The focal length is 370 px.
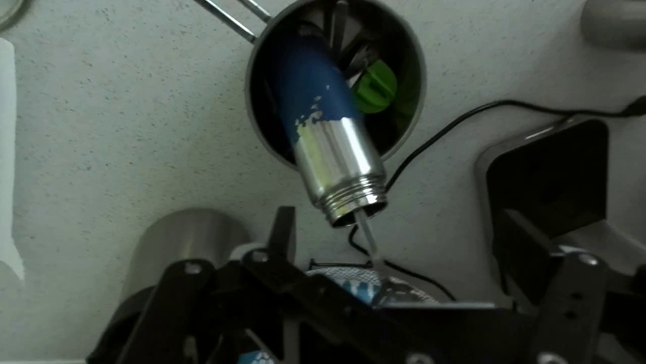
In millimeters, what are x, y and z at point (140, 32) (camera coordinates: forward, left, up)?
(389, 195, 158)

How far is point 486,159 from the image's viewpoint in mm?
490

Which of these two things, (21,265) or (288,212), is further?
(21,265)

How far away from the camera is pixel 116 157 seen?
43.9 cm

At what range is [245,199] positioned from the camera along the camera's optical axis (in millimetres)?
488

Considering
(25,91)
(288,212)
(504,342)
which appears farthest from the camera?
(25,91)

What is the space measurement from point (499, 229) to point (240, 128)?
350 millimetres

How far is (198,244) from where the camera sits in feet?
1.367

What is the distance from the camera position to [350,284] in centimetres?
54.7

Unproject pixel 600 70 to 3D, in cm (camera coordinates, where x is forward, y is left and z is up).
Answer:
(47.9, -35.5, 14.7)

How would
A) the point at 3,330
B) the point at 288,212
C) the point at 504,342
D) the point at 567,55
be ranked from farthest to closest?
the point at 3,330 → the point at 567,55 → the point at 288,212 → the point at 504,342

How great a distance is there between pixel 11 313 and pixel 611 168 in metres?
0.873

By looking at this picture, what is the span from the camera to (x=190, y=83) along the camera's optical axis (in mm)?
417

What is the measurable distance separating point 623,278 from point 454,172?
408 millimetres

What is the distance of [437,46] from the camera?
0.438 m

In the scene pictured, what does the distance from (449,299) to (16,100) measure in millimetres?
634

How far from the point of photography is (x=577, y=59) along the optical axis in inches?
18.47

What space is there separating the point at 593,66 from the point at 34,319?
2.697 ft

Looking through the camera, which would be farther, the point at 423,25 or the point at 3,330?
the point at 3,330

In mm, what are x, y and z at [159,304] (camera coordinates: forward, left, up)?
(94, 42, -31)

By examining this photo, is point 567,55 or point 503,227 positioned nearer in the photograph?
point 503,227

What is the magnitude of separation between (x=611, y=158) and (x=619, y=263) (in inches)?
5.99

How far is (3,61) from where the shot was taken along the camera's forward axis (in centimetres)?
37.8
